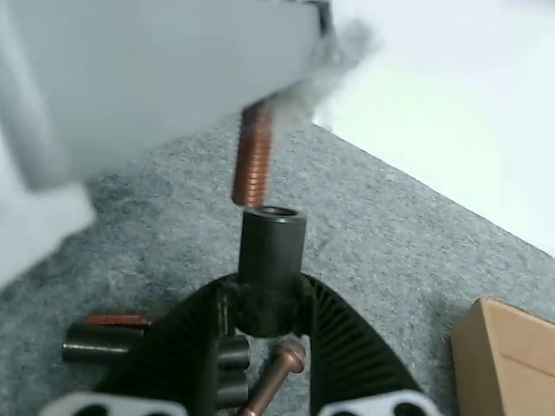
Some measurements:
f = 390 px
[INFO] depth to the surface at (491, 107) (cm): 38
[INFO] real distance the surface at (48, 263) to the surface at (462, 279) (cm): 30
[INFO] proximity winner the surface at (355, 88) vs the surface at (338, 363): surface at (338, 363)
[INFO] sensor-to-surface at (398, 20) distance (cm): 38
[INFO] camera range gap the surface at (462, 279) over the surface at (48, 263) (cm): 11
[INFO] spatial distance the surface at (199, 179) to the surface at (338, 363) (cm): 25
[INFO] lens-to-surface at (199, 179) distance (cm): 32
